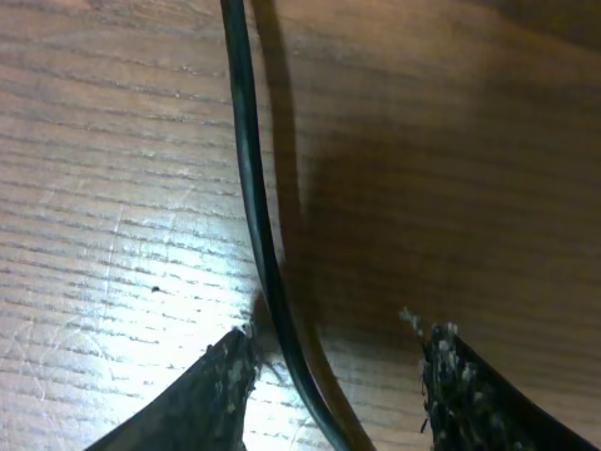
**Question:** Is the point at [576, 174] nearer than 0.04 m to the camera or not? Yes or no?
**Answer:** No.

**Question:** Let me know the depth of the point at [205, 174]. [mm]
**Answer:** 99 mm.

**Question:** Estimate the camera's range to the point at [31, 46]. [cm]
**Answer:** 9.6 cm.

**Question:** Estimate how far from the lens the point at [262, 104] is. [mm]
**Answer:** 94 mm.

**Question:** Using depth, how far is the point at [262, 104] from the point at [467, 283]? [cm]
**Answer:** 6.6 cm.

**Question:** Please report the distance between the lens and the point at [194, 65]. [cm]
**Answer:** 9.5 cm.

